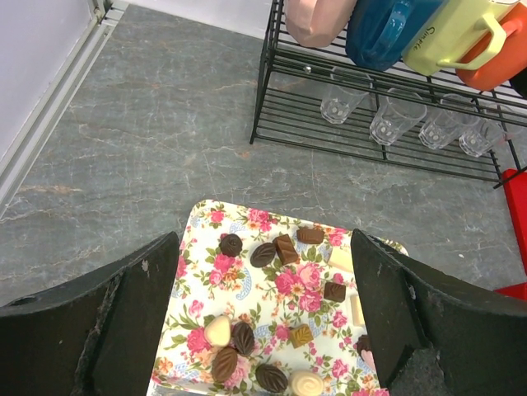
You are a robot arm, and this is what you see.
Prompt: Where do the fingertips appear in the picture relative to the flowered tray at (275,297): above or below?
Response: Above.

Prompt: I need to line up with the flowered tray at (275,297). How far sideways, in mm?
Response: Right by 10mm.

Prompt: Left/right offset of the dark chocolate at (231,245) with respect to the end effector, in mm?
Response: Left by 43mm.

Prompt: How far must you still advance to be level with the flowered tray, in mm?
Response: 75mm.

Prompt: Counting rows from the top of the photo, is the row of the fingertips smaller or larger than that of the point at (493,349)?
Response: Smaller.

